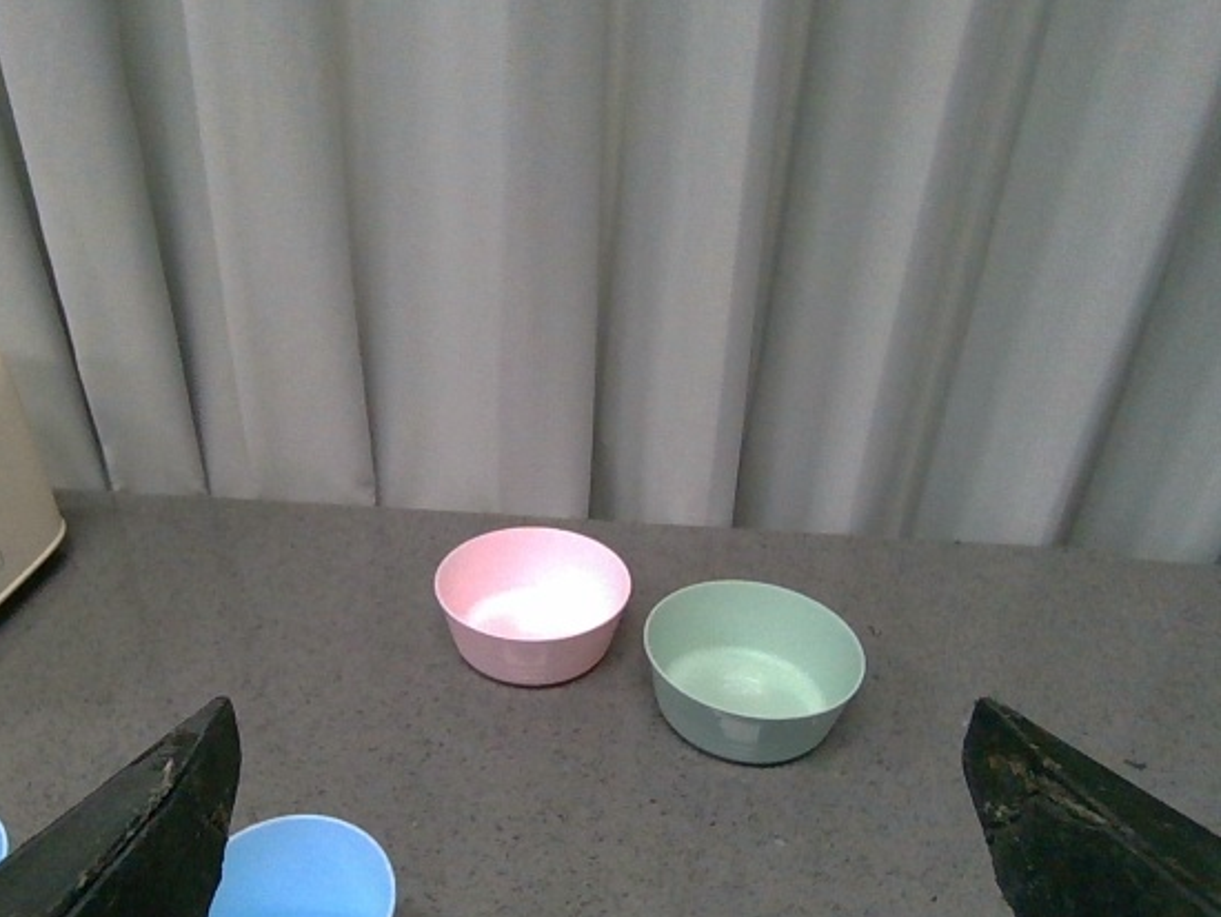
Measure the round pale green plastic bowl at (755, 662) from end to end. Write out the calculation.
Actual size ≈ 11.4 cm
Opposite edges: (653, 671), (864, 671)
Apparent size = 864 - 653 = 211 px
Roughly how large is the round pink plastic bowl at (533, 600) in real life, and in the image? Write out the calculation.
Actual size ≈ 11.1 cm
Opposite edges: (442, 606), (622, 606)
Apparent size = 622 - 442 = 180 px
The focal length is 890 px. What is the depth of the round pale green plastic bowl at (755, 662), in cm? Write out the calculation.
Depth = focal length × actual size / apparent size = 890 × 11.4 / 211 = 48.1 cm
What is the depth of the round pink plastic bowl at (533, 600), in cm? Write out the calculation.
Depth = focal length × actual size / apparent size = 890 × 11.1 / 180 = 54.9 cm
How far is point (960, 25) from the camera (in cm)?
50.4
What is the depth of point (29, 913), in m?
0.067
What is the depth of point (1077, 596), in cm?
60.1
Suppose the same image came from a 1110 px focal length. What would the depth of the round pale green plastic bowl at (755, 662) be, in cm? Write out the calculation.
Depth = focal length × actual size / apparent size = 1110 × 11.4 / 211 = 60.0 cm
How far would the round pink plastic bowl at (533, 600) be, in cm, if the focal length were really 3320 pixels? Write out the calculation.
Depth = focal length × actual size / apparent size = 3320 × 11.1 / 180 = 204.7 cm
